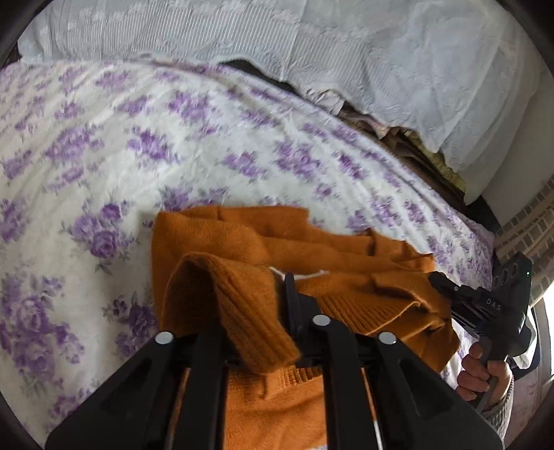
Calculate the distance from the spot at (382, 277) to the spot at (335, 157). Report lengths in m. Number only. 0.190
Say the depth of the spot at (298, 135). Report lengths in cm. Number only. 28.2
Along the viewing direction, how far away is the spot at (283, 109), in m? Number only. 0.303
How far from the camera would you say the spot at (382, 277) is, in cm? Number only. 17.6
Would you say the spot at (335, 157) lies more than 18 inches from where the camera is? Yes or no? No.
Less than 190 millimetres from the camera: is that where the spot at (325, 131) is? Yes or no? No.
